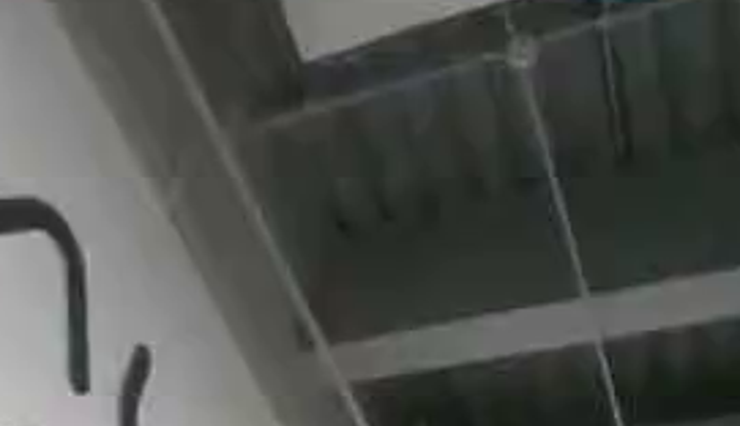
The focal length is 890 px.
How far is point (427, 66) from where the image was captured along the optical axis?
2124 millimetres

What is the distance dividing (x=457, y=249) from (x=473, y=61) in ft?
1.590

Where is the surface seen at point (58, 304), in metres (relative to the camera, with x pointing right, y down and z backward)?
(-0.508, 0.148, -1.384)

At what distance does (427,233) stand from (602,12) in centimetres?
68.4

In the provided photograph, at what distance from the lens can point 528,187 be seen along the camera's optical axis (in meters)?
2.335

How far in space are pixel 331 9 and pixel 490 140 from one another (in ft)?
2.227

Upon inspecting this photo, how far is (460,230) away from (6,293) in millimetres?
1326

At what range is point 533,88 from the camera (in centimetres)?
216.8

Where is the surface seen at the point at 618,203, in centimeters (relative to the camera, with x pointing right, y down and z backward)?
(59.0, -1.7, -226.3)

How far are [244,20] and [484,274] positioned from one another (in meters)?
0.846

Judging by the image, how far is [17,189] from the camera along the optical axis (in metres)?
1.359

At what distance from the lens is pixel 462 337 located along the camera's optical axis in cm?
221.8

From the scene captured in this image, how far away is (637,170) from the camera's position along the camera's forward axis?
2303 mm

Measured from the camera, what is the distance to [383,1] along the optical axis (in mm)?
1701

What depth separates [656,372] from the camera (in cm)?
252.5

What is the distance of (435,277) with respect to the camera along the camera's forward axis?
2.283 m

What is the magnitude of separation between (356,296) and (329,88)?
1.771 feet

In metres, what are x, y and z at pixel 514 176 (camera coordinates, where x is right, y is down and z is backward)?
(0.351, -0.087, -2.309)
